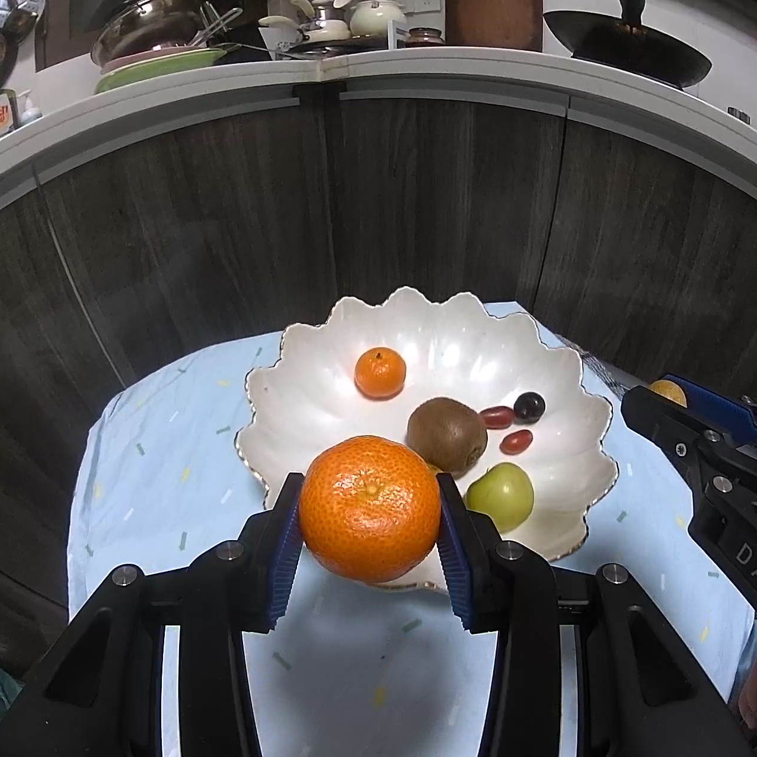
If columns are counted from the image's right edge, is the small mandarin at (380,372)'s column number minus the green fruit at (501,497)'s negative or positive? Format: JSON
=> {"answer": "positive"}
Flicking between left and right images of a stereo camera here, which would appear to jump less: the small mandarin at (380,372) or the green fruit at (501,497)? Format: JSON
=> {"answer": "the small mandarin"}
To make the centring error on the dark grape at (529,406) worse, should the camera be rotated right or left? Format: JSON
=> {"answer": "left"}
